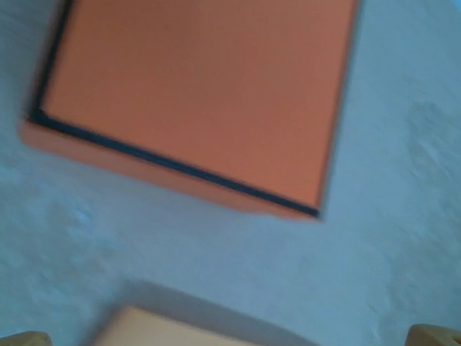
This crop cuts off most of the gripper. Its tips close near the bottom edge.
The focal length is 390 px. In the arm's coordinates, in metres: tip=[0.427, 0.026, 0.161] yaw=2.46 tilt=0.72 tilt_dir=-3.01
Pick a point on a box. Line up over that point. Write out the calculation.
Box: at (193, 82)
Going straight down, the gripper lands at: (93, 274)
Error right in the picture: about 0.025 m
Error up in the picture: about 0.091 m
Picture right, in the arm's axes = (cos(yaw), sin(yaw)) = (cos(2.46), sin(2.46)) = (-0.777, 0.630)
Picture up, in the arm's axes = (-sin(yaw), cos(yaw)) = (-0.630, -0.777)
Move = error right * picture right + error up * picture up = 0.025 * (-0.777, 0.630) + 0.091 * (-0.630, -0.777) = (-0.077, -0.055) m
New position = tip + move = (0.427, 0.026) + (-0.077, -0.055) = (0.350, -0.029) m
Distance to move = sqrt((-0.077)^2 + (-0.055)^2) = 0.095 m
Lined up already (within 0.02 m)? 0.095 >= 0.02, so no
